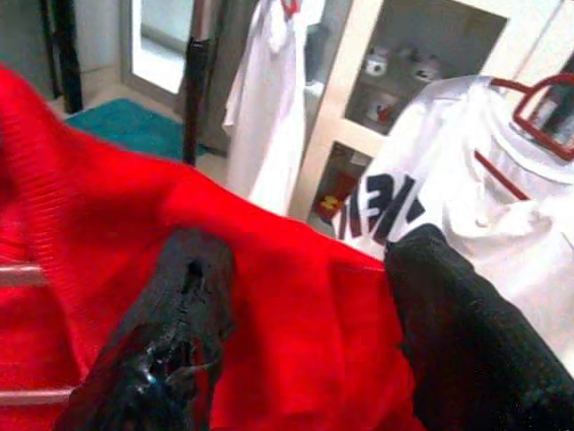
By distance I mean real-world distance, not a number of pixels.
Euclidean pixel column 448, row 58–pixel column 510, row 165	20.5 in.
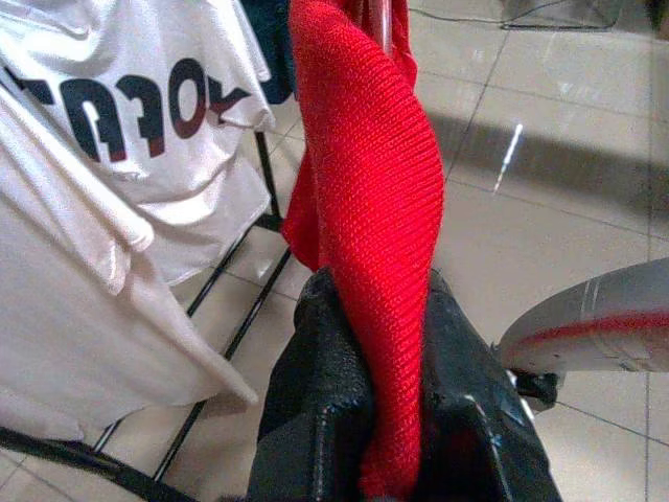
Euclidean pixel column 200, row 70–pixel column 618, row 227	42.4 in.
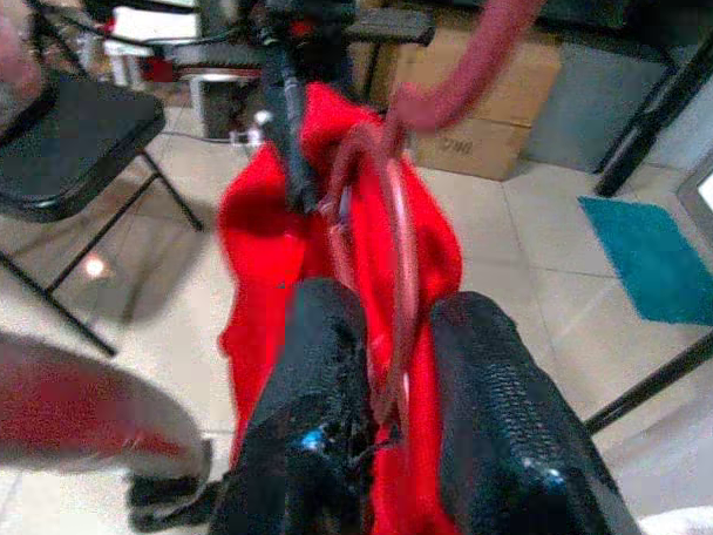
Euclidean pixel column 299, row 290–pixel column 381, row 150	1.2 in.
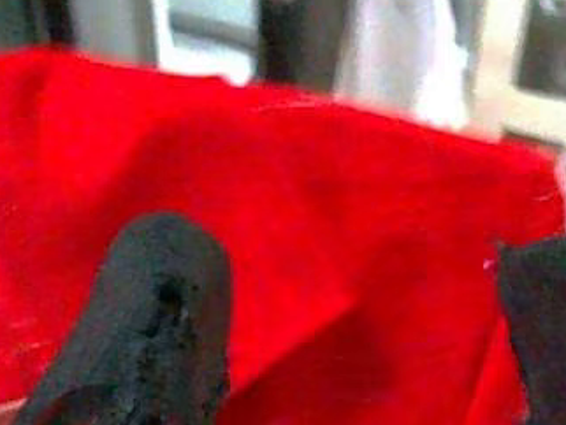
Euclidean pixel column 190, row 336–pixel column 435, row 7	17.1 in.
